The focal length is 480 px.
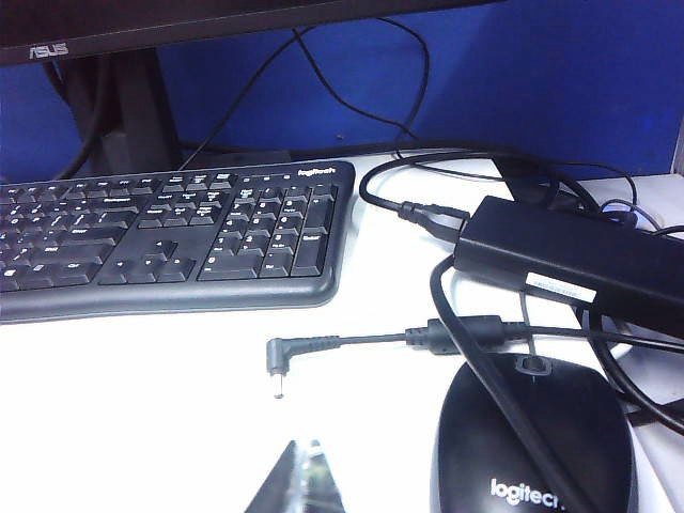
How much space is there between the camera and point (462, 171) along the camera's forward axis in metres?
0.432

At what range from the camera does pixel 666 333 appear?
0.242 meters

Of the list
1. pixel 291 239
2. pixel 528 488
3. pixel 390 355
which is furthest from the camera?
pixel 291 239

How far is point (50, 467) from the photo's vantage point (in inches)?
8.39

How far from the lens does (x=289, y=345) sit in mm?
239

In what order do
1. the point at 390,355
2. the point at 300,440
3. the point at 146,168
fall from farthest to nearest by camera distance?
the point at 146,168 > the point at 390,355 > the point at 300,440

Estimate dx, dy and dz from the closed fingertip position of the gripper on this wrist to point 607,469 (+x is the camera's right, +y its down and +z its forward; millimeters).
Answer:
(85, 26, 47)

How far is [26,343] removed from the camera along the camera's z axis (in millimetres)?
290

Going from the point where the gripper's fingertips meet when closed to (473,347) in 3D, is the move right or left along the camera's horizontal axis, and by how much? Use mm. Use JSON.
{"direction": "right", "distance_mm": 56}

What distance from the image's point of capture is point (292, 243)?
306 mm

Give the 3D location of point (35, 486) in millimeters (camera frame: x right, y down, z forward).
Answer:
(-133, 98, 206)

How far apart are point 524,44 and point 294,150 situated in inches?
9.49

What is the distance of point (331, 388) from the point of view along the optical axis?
23.2cm

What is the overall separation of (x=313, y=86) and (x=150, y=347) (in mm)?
308

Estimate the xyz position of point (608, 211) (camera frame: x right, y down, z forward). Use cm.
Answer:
(24.8, -4.2, 46.5)

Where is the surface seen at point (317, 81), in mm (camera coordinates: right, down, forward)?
(-29, -169, 475)

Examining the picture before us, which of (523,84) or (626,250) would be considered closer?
(626,250)

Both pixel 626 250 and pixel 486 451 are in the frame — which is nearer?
pixel 486 451

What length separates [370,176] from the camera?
41.8 cm

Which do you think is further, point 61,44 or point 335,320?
point 61,44

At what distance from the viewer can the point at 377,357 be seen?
0.803 feet

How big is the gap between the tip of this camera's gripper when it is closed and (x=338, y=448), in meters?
0.119

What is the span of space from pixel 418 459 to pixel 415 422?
0.057 feet

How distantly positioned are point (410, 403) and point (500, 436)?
2.81 inches

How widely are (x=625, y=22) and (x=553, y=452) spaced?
0.434 meters

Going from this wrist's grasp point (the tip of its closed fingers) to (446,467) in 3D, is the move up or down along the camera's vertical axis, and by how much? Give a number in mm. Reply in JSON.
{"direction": "down", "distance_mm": 29}

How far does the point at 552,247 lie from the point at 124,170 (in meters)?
0.347
